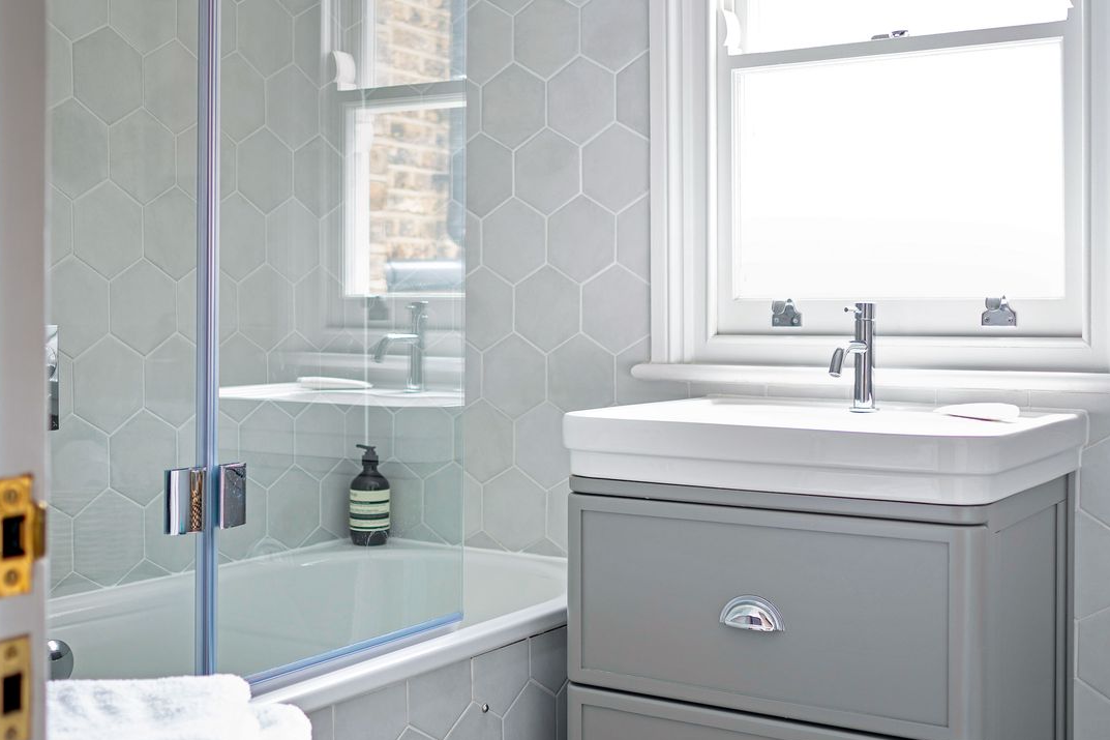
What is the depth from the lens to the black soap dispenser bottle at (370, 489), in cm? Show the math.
Opposite edges: (370, 445), (369, 546)
True span parallel to the image plane ≈ 15.1 cm
Span in pixels = √((370 - 369)² + (546 - 445)²) = 101 px
Focal length ≈ 1100 px
Depth = focal length × true span / span in pixels = 1100 × 15.1 / 101 = 164.5 cm
